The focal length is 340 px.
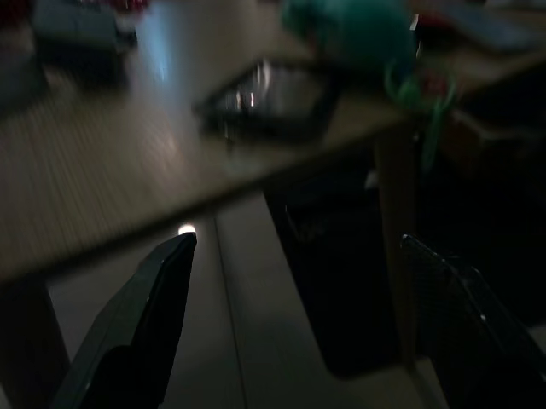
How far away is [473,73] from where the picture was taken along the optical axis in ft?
0.803

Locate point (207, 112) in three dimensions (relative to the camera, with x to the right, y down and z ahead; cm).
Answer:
(-4.0, -5.7, 20.5)

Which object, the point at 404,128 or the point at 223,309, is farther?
the point at 223,309

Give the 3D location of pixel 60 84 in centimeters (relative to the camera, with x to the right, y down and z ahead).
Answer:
(-16.0, -9.2, 24.9)

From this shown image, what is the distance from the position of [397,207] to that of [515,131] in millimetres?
760

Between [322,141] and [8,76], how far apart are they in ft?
0.633

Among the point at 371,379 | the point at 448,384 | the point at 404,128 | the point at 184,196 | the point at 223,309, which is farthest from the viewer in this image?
the point at 223,309

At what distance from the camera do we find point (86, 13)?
0.795ft

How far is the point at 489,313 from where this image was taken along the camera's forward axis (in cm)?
6.8

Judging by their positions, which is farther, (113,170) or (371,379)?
(371,379)

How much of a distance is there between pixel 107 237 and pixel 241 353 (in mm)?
751

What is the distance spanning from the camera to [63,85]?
24.7 cm

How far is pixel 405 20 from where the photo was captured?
8.13 inches

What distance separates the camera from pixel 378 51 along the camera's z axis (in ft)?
0.641

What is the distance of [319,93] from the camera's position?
22.3cm

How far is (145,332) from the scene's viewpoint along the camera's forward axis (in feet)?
0.219

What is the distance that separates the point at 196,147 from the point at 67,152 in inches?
2.73

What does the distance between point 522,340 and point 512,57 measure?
27.4 cm

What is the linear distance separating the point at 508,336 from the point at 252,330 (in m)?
0.837

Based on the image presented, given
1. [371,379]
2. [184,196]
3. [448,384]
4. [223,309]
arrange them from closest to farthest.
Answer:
[448,384]
[184,196]
[371,379]
[223,309]

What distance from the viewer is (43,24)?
216mm

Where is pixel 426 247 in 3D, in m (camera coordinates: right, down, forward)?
(0.042, 0.011, 0.091)

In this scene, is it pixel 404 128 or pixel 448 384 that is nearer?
pixel 448 384
